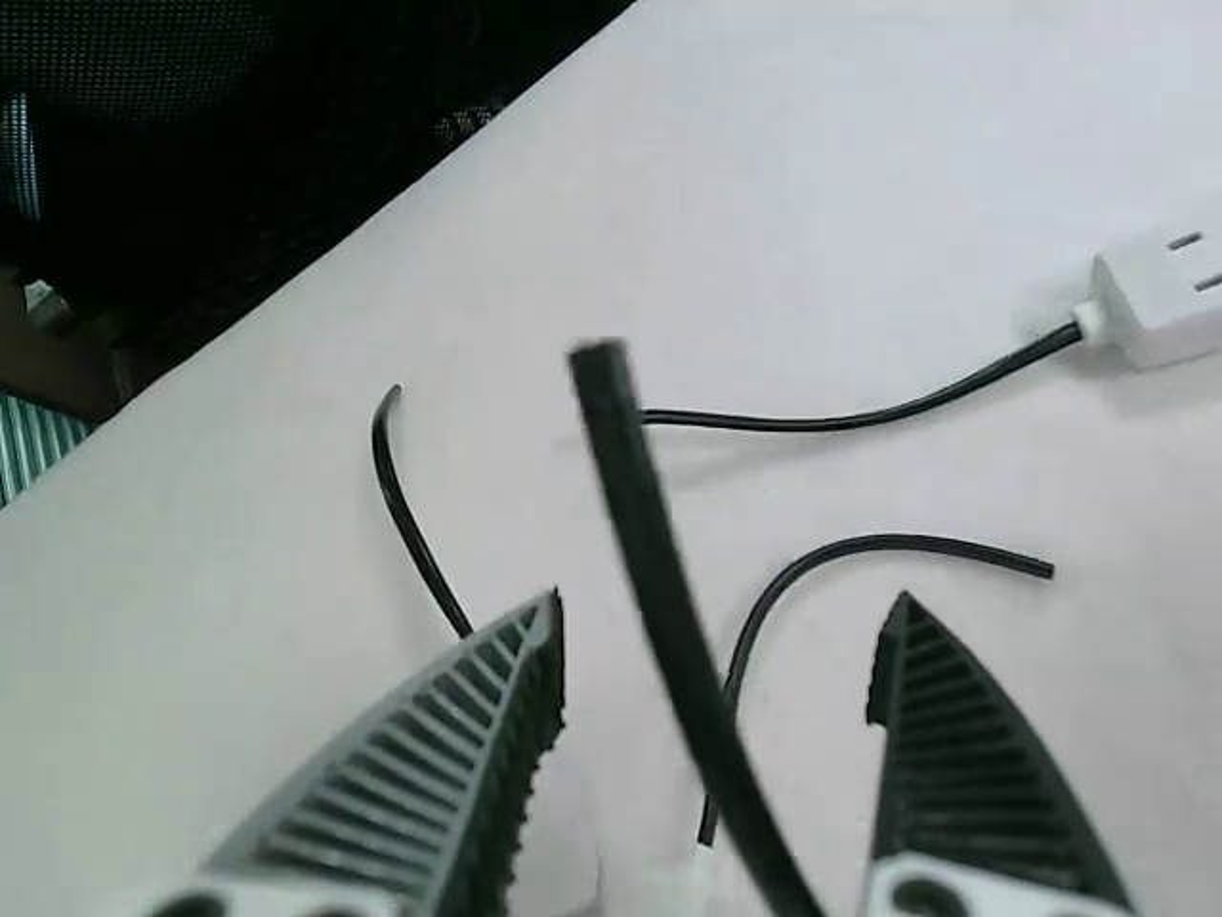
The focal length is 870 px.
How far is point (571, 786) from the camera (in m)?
0.216
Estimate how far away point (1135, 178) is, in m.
0.221
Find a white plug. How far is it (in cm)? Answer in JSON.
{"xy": [1156, 285], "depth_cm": 19.3}
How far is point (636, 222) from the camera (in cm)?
26.2
